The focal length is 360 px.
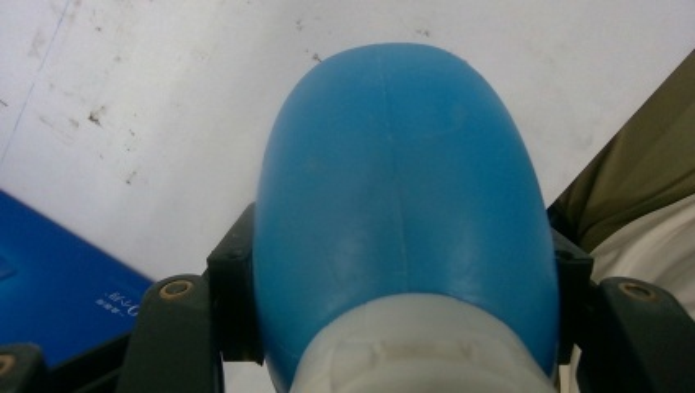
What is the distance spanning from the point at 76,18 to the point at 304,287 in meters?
0.234

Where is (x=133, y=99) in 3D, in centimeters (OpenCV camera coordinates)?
(-12.8, -5.9, 21.2)

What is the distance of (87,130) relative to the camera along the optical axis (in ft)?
0.718

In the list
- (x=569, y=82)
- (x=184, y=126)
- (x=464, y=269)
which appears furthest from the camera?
(x=184, y=126)

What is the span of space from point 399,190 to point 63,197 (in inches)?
10.07

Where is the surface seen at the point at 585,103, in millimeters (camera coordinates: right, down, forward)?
(134, -52, 196)

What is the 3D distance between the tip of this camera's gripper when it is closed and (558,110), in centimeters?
14.9

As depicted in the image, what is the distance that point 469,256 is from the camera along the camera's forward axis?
63mm

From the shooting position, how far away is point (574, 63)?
19.1 centimetres

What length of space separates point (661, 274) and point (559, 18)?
22.3cm

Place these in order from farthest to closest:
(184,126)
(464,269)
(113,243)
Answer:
(113,243) > (184,126) > (464,269)

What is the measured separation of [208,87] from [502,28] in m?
0.167

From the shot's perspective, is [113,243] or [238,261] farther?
[113,243]

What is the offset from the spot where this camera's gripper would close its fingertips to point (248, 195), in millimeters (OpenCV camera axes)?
(-72, -7, 110)

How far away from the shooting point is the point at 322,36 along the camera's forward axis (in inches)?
7.72

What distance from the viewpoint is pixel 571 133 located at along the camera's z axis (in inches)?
7.90

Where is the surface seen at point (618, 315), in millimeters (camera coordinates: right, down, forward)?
(48, 21, 62)

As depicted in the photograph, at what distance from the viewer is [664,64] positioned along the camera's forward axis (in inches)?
7.43

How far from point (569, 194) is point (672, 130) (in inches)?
3.68

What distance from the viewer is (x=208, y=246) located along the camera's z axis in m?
0.234

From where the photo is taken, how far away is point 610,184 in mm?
314

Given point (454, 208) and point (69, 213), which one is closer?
point (454, 208)

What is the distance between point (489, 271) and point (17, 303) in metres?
0.230

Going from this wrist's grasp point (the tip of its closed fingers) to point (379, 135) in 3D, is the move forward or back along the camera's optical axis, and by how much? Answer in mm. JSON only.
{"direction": "back", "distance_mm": 39}

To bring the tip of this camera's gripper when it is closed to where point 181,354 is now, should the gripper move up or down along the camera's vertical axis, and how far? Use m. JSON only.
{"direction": "down", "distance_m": 0.019}

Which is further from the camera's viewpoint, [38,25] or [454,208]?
[38,25]

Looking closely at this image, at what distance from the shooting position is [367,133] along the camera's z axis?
7.4cm
